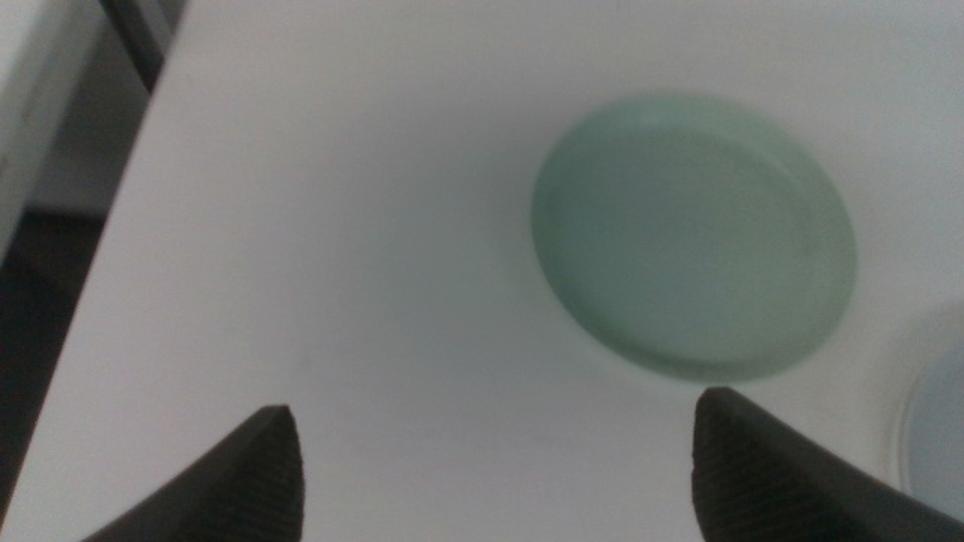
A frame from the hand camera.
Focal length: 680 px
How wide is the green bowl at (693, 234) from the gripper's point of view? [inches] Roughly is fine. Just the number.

7

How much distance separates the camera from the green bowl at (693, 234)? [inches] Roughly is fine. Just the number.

16

